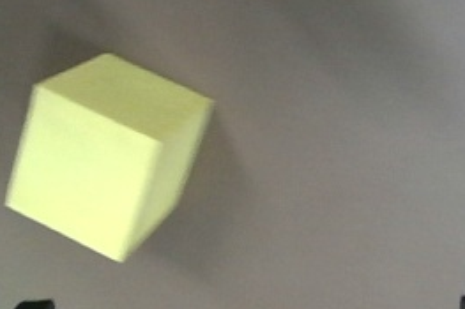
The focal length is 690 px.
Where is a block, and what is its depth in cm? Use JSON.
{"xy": [112, 133], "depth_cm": 28.6}
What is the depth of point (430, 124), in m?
0.314
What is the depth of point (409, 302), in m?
0.336
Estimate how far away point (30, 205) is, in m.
0.305
